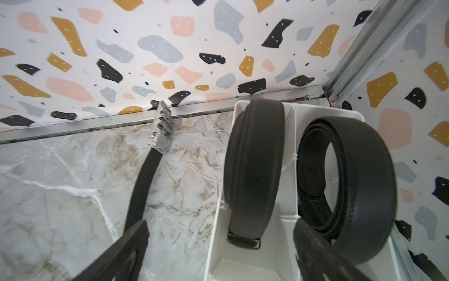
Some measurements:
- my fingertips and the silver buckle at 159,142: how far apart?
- roughly 7.5 inches
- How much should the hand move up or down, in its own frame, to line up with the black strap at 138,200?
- down: 3.4 inches
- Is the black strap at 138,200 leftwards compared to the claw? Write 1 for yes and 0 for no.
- 1
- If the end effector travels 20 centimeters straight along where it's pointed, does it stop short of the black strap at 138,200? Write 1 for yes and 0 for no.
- 0
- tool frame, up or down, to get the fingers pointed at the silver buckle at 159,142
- down
